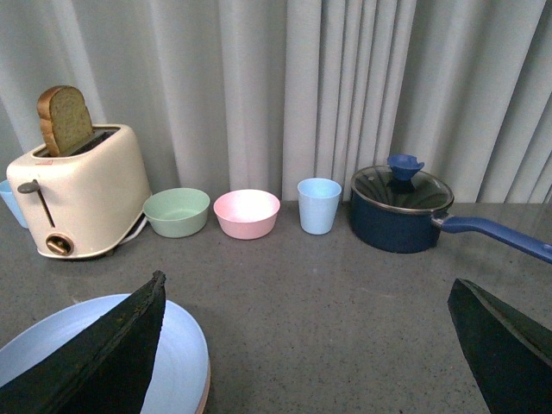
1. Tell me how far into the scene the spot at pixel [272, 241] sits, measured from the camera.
59.3 cm
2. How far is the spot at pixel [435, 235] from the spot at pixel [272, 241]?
27.2 cm
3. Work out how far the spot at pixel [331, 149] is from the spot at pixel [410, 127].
16.2 cm
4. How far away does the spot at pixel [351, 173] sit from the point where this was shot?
67.9 cm
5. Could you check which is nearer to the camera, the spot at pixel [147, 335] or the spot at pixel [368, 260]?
The spot at pixel [147, 335]
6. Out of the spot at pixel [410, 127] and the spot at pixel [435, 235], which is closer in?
The spot at pixel [435, 235]
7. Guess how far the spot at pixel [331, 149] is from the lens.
64.9 cm
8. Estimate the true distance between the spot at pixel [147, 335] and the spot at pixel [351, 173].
62.7 cm
